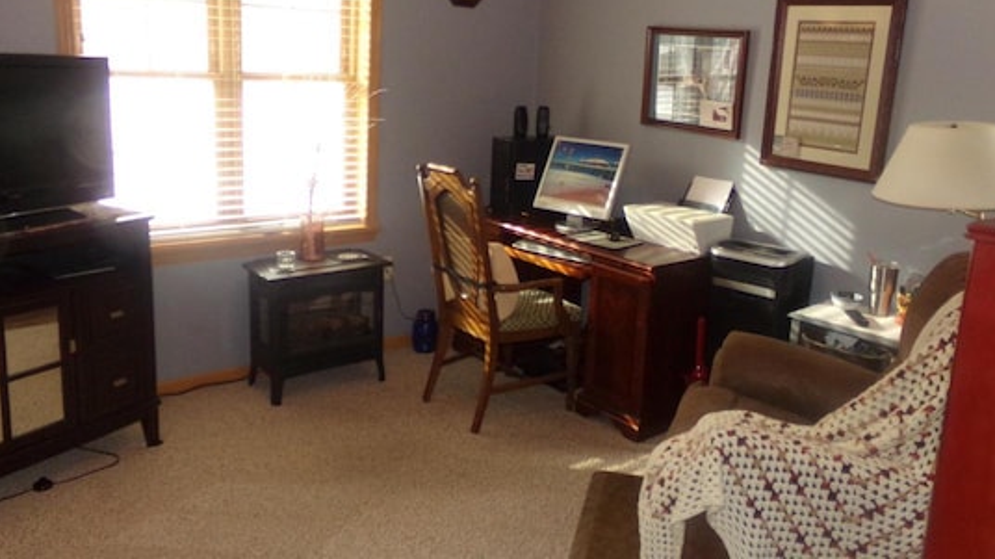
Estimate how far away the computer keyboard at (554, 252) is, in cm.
357.4
